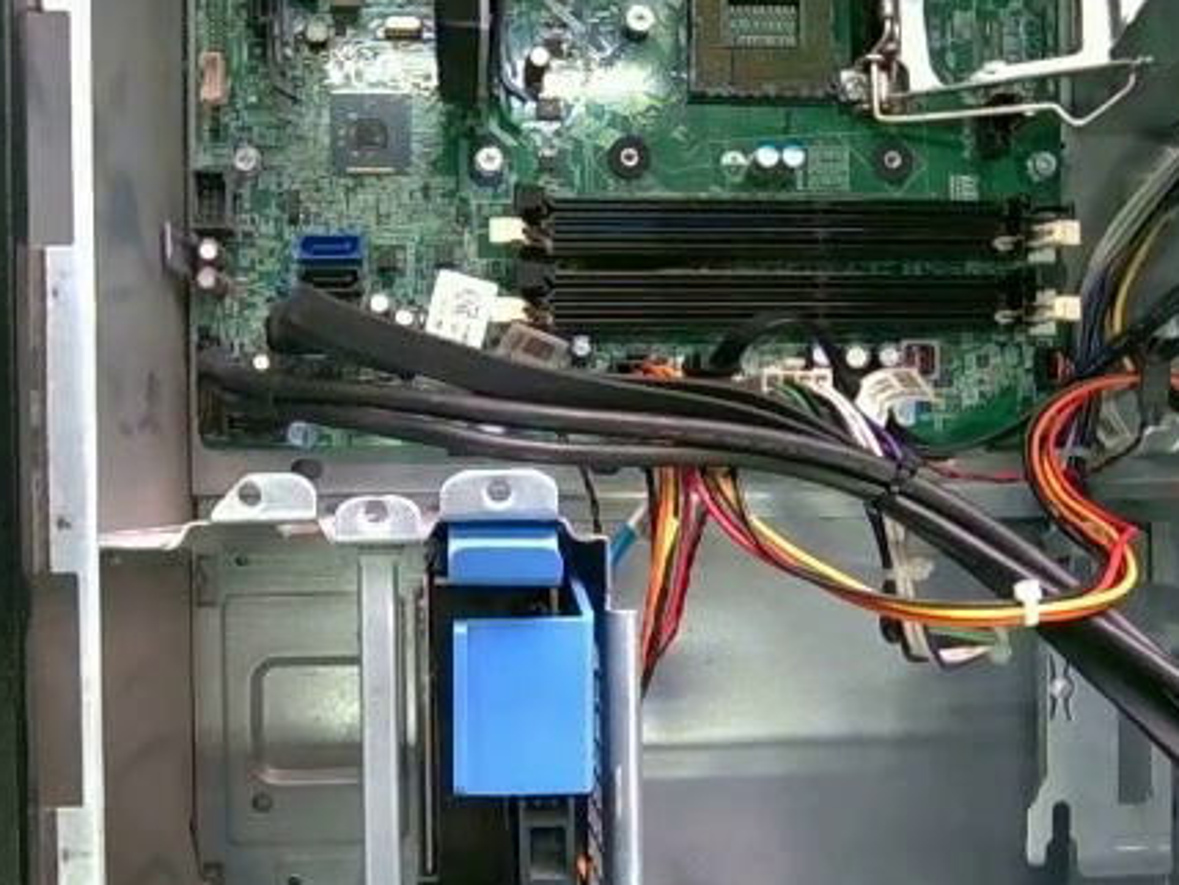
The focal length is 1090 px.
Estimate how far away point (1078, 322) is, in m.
0.302
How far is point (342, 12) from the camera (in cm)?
29.7
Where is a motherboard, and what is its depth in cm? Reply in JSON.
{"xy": [526, 89], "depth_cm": 30.0}
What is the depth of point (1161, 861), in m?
0.267
